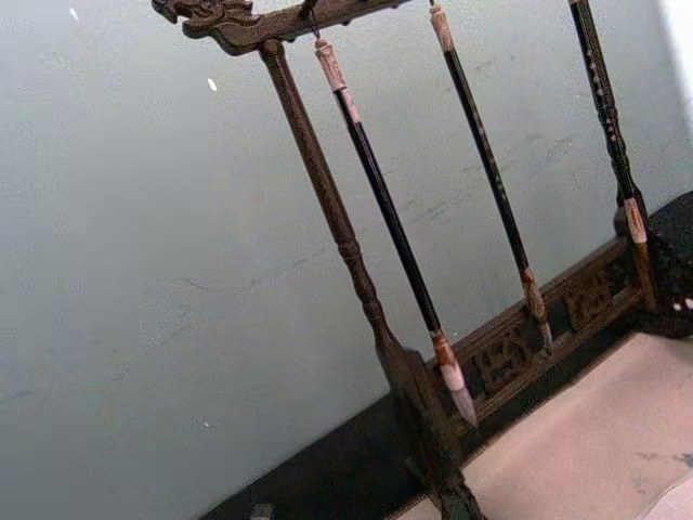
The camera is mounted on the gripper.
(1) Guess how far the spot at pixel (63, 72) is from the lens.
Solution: around 321 millimetres
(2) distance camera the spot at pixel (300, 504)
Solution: around 353 millimetres
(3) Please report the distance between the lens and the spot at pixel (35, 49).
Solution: around 314 millimetres
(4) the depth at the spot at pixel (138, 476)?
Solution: around 370 millimetres
